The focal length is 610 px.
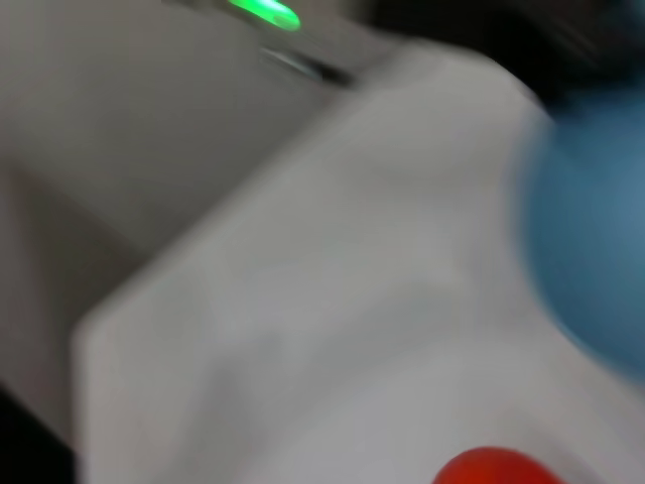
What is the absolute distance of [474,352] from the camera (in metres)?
0.425

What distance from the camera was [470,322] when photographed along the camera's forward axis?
0.444 metres

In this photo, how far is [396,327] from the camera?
47.7 centimetres

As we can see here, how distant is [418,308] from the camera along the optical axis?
47.9 centimetres
